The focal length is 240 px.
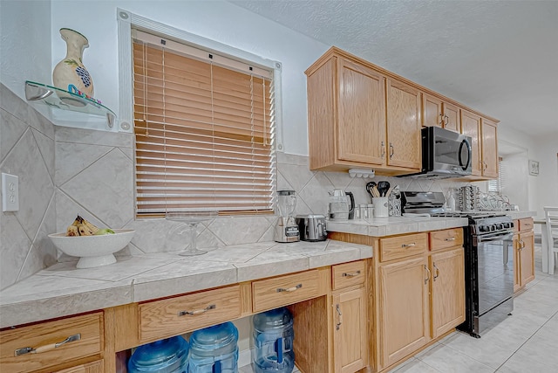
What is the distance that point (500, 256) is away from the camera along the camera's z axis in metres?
2.12

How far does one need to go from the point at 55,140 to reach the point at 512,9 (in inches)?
122

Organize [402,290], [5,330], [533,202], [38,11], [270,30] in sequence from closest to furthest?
[5,330] → [38,11] → [402,290] → [270,30] → [533,202]

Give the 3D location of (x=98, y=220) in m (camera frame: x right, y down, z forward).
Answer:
(-0.97, 0.18, 1.27)

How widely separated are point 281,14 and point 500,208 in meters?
3.93

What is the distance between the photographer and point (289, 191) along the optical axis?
1.64m

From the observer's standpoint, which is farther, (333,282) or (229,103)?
(229,103)

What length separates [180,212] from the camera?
1418 millimetres

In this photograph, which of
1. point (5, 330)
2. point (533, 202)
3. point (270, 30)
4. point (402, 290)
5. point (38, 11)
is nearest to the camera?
point (5, 330)

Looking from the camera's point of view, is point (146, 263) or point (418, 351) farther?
point (418, 351)

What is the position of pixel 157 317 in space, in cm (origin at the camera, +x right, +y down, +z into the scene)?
(-47, 50, 91)

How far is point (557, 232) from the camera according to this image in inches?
131

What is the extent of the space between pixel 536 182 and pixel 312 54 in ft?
21.4

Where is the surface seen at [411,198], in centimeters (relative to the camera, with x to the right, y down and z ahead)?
(147, 13, 259)

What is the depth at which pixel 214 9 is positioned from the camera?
167 cm

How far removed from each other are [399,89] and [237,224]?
1838 mm

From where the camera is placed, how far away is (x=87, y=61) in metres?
1.29

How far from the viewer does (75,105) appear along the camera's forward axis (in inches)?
44.8

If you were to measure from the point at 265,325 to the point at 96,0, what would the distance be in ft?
7.21

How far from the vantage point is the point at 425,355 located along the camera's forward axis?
5.59 feet

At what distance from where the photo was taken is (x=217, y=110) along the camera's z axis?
167 cm

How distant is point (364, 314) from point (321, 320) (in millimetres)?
297

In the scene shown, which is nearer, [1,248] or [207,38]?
[1,248]
